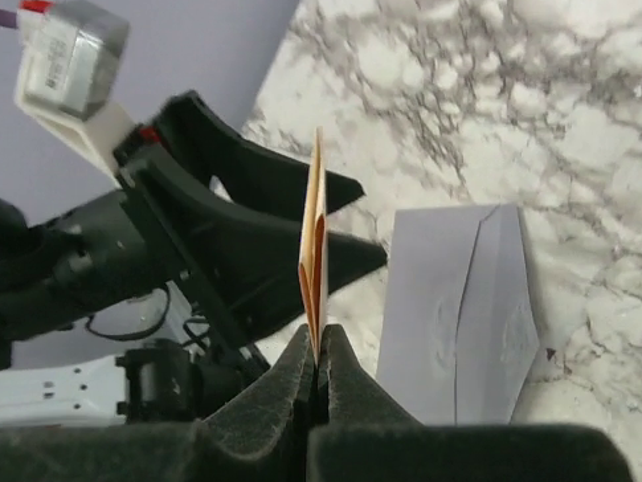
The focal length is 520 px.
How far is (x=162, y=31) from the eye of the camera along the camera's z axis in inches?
26.28

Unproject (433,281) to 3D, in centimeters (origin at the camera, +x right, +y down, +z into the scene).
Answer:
(10.0, 3.6, 45.5)

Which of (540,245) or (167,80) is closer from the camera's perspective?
(540,245)

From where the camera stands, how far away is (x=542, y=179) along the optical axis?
401mm

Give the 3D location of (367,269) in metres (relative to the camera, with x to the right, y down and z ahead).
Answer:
(0.023, 0.014, 0.254)

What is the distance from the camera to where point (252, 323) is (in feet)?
0.825

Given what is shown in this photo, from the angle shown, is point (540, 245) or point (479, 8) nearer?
point (540, 245)

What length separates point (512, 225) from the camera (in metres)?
0.410

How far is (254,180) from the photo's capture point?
321mm

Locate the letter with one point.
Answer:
(314, 256)

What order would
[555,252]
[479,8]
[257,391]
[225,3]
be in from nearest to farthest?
1. [257,391]
2. [555,252]
3. [479,8]
4. [225,3]

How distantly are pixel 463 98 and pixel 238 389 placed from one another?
0.394 m

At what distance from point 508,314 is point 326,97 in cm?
34.4

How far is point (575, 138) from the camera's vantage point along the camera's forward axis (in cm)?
38.8

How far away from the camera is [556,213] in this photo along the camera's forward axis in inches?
15.24

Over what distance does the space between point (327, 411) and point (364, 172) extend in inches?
18.64

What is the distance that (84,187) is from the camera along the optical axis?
712mm

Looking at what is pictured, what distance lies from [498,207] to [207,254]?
0.275 metres
